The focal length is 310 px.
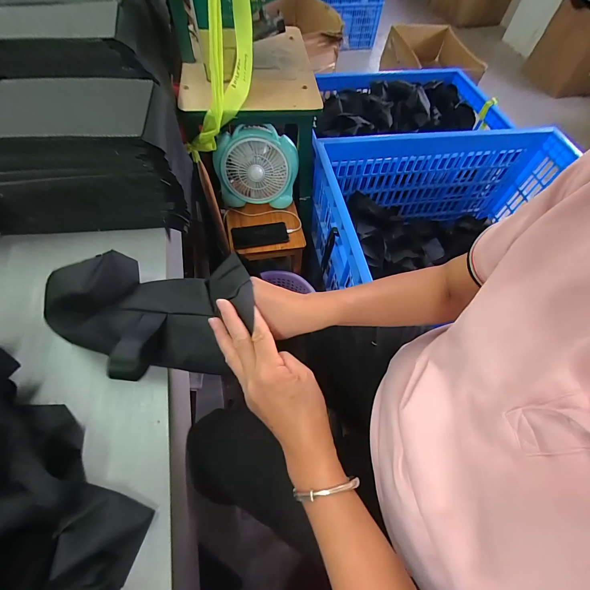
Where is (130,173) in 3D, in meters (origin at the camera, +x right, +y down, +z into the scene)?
(-0.235, -0.174, 0.439)

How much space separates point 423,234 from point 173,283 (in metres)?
1.05

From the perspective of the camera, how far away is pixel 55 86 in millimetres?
466

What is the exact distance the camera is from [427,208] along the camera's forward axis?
48.61 inches

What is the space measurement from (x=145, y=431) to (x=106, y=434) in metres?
0.04

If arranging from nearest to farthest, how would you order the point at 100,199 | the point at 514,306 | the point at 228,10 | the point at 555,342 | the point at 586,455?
the point at 586,455, the point at 555,342, the point at 514,306, the point at 100,199, the point at 228,10

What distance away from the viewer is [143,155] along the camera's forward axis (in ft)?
1.40

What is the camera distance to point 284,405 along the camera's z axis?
0.921 feet

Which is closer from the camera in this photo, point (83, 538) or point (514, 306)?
point (514, 306)

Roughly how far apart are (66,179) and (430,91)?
4.581ft

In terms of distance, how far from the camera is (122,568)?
30.2cm

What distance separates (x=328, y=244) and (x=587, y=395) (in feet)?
2.41

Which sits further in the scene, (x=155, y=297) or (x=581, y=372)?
(x=155, y=297)

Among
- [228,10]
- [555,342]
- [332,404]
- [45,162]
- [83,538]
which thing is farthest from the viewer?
[228,10]

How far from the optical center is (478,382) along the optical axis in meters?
0.25

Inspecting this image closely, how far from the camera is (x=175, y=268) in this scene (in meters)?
0.62

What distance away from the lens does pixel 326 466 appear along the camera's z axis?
0.896ft

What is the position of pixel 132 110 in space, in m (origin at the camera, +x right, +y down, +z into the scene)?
(-0.269, -0.304, 0.507)

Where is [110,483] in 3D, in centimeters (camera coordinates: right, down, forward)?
(-20.1, 20.5, 33.3)

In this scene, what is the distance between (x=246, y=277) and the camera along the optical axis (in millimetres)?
350

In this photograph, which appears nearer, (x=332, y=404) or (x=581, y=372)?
(x=581, y=372)

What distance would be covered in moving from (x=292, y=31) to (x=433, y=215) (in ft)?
2.64

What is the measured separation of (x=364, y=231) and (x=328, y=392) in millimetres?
649
